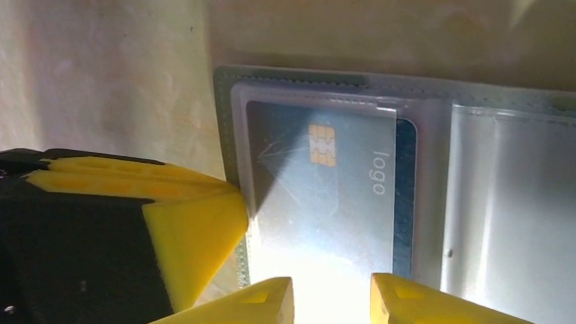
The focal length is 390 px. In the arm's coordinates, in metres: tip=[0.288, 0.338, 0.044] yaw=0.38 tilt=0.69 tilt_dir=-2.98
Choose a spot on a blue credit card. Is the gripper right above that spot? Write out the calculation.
Blue credit card: at (334, 170)
Where the gripper would land: (373, 258)
Error right in the picture ≈ -0.013 m
Error up in the picture ≈ 0.022 m
Picture right, in the arm's axes = (cos(yaw), sin(yaw)) = (cos(0.38), sin(0.38)) = (0.929, 0.371)
Picture up, in the arm's axes = (-sin(yaw), cos(yaw)) = (-0.371, 0.929)
Move = error right × picture right + error up × picture up = -0.013 × (0.929, 0.371) + 0.022 × (-0.371, 0.929) = (-0.020, 0.016) m
Goal = tip + move = (0.288, 0.338) + (-0.020, 0.016) = (0.268, 0.354) m
Length of the move = √((-0.020)² + 0.016²) = 0.026 m
Lined up (within 0.02 m)? 0.026 ≥ 0.02, so no
